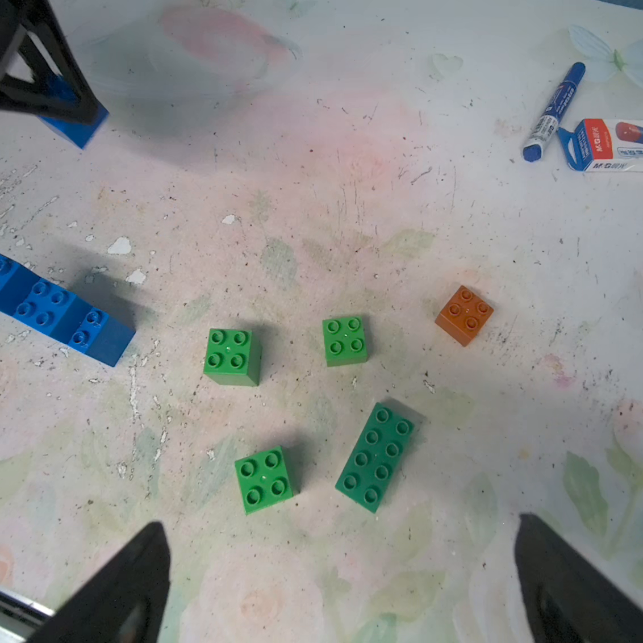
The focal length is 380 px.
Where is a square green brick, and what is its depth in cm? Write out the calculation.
Position in the image: (261, 470)
Opposite edges: (240, 487), (287, 473)
Apparent span = sqrt((287 - 240)^2 + (487 - 473)^2) = 49 px
Actual span ≈ 3.1 cm
Depth = focal length * actual span / apparent span = 380 * 3.1 / 49 = 24.0 cm
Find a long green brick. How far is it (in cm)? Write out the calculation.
Position in the image: (370, 467)
Opposite edges: (354, 447), (397, 468)
Apparent span = sqrt((397 - 354)^2 + (468 - 447)^2) = 48 px
Actual span ≈ 3.2 cm
Depth = focal length * actual span / apparent span = 380 * 3.2 / 48 = 25.3 cm
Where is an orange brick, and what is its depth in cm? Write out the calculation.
Position in the image: (465, 313)
Opposite edges: (449, 334), (479, 297)
Apparent span = sqrt((479 - 449)^2 + (334 - 297)^2) = 48 px
Actual span ≈ 3.6 cm
Depth = focal length * actual span / apparent span = 380 * 3.6 / 48 = 28.5 cm
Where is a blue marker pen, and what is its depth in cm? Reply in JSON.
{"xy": [567, 88], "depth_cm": 37.3}
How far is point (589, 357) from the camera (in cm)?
30.8
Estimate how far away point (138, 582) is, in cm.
8.1
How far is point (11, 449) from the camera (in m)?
0.29
